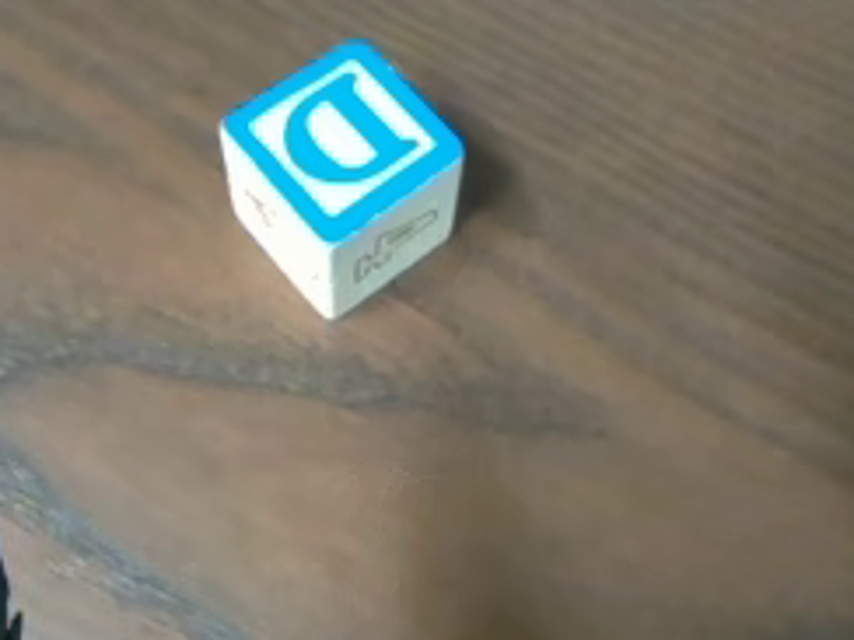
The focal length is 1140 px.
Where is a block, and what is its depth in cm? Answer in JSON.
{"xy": [344, 155], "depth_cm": 18.2}
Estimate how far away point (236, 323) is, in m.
0.197
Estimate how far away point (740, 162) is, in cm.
22.8
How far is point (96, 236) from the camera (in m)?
0.201
